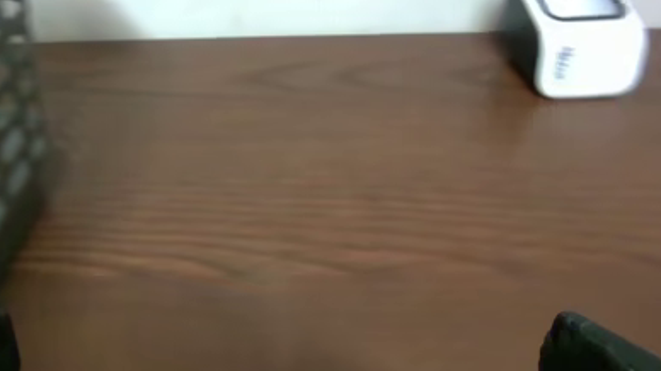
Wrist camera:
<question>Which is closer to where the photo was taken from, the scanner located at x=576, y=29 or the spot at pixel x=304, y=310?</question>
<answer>the spot at pixel x=304, y=310</answer>
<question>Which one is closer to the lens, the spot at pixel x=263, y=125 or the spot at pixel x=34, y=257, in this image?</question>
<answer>the spot at pixel x=34, y=257</answer>
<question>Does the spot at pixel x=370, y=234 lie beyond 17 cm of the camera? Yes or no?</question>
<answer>yes</answer>
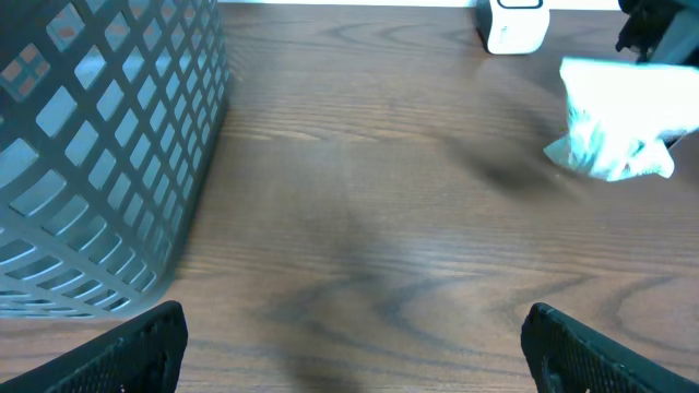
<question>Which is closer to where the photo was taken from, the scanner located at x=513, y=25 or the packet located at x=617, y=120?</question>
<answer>the packet</answer>
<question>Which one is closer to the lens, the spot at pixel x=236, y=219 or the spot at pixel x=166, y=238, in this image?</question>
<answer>the spot at pixel x=166, y=238</answer>
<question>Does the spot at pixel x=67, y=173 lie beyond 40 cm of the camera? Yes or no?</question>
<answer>no</answer>
